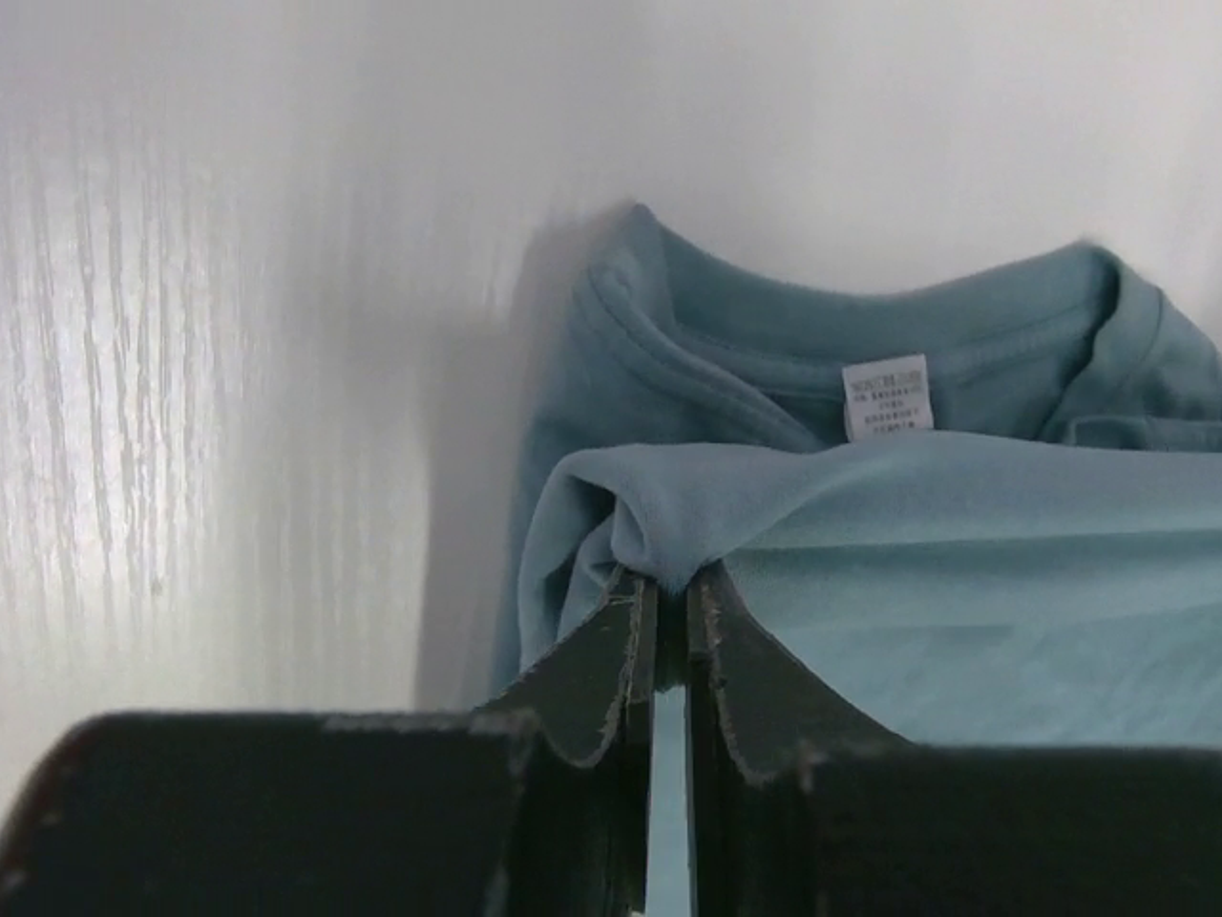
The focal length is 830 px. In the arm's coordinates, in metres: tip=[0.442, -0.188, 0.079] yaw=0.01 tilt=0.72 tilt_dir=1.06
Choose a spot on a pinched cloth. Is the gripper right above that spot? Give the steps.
Pinched cloth: pixel (673, 554)
Spot straight below the gripper: (569, 468)
Offset right in the image ≈ -0.007 m (as if seen from straight overhead; perspective puts the point's pixel right of the landing spot)
Offset up in the image ≈ 0.008 m (as if seen from straight overhead; perspective puts the point's pixel below the landing spot)
Image right, in the arm's axes = (cos(yaw), sin(yaw)) = (cos(0.01), sin(0.01)) = (1.000, 0.010)
Image up, in the arm's axes = (-sin(yaw), cos(yaw)) = (-0.010, 1.000)
Move = offset right · image right + offset up · image up = -0.007 · (1.000, 0.010) + 0.008 · (-0.010, 1.000) = (-0.007, 0.008) m
New position = tip + move = (0.442, -0.188) + (-0.007, 0.008) = (0.435, -0.180) m
Distance to move = √((-0.007)² + 0.008²) = 0.011 m
Lined up (within 0.02 m)? 0.011 < 0.02, so yes
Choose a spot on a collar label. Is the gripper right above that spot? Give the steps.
Collar label: pixel (888, 398)
Spot straight below the gripper: (569, 468)
Offset right in the image ≈ 0.086 m
Offset up in the image ≈ 0.014 m
Image right, in the arm's axes = (cos(yaw), sin(yaw)) = (cos(0.01), sin(0.01)) = (1.000, 0.010)
Image up, in the arm's axes = (-sin(yaw), cos(yaw)) = (-0.010, 1.000)
Move = offset right · image right + offset up · image up = 0.086 · (1.000, 0.010) + 0.014 · (-0.010, 1.000) = (0.086, 0.015) m
New position = tip + move = (0.442, -0.188) + (0.086, 0.015) = (0.528, -0.173) m
Distance to move = √(0.086² + 0.015²) = 0.087 m
Lined up (within 0.02 m)? 0.087 ≥ 0.02, so no
